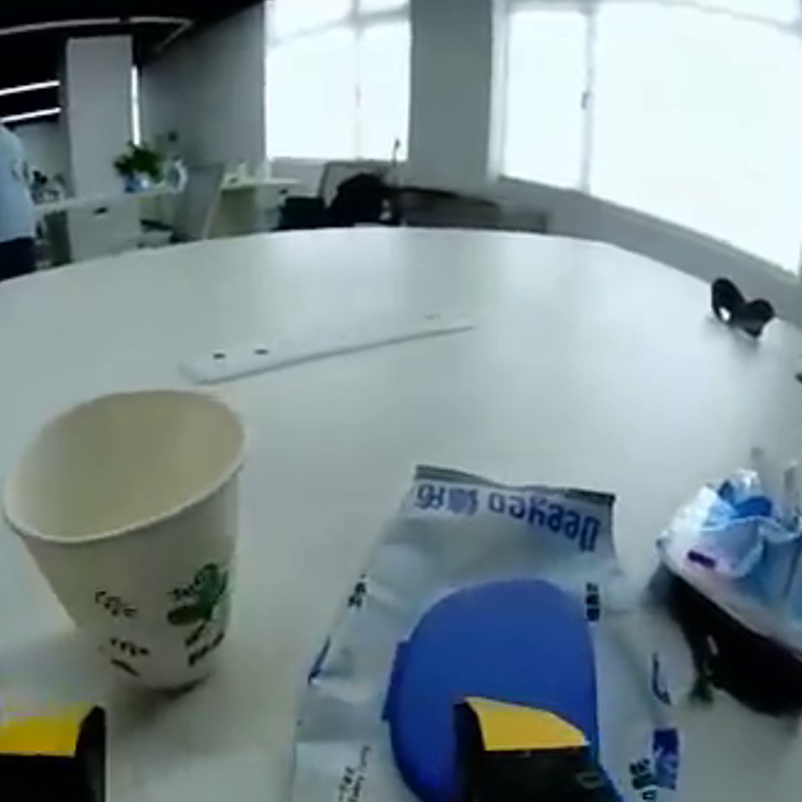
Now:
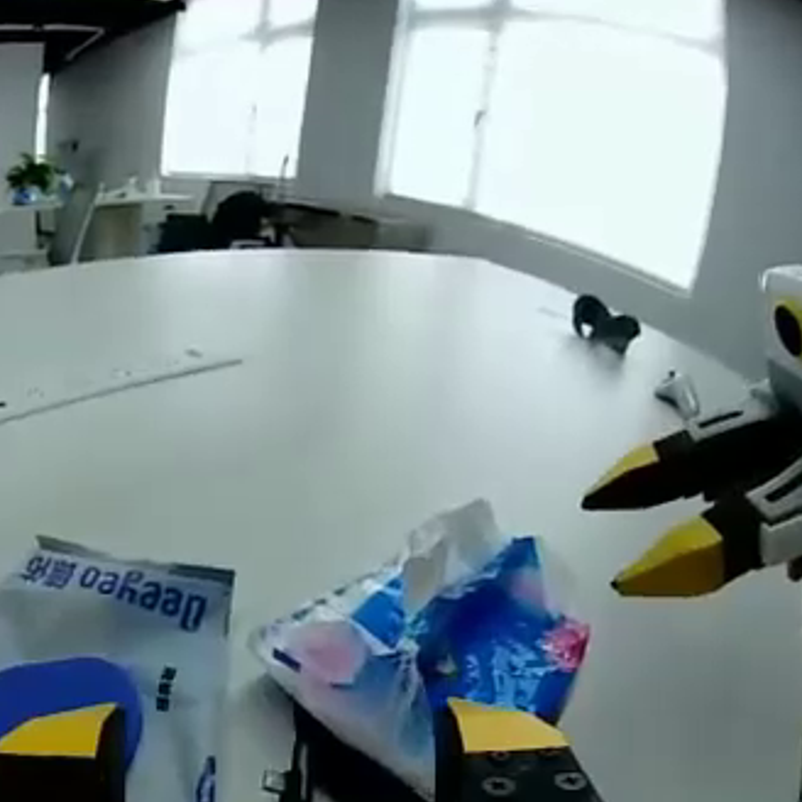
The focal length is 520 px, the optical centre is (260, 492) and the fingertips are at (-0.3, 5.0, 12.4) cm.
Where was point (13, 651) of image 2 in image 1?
[438, 579]
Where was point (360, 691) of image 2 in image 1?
[758, 581]
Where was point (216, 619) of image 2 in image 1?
[606, 539]
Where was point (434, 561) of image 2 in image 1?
[768, 476]
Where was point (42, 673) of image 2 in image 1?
[487, 597]
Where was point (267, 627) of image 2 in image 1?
[661, 538]
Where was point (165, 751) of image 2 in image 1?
[613, 656]
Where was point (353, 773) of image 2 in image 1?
[740, 658]
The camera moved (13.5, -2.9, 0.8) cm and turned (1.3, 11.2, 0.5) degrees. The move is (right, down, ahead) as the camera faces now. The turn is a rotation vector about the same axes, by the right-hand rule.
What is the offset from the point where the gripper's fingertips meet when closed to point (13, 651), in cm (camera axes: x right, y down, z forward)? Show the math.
Same point in image 1: (438, 579)
Lens distortion: too large to triangulate
Depth ≈ 19.2 cm
Right of the camera ≈ -10.3 cm
Down from the camera ≈ 6.6 cm
From the fingertips = (right, down, depth) - fingertips = (-10.3, 6.6, 19.2) - (-0.3, 5.0, 12.4) = (-10.0, 1.6, 6.8) cm
Between the fingers? no
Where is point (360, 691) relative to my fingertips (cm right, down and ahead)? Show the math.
Same point in image 1: (758, 581)
Lens distortion: too large to triangulate
Depth ≈ 15.8 cm
Right of the camera ≈ 3.2 cm
Down from the camera ≈ 6.5 cm
From the fingertips = (right, down, depth) - fingertips = (3.2, 6.5, 15.8) - (-0.3, 5.0, 12.4) = (3.5, 1.5, 3.4) cm
Between the fingers? no
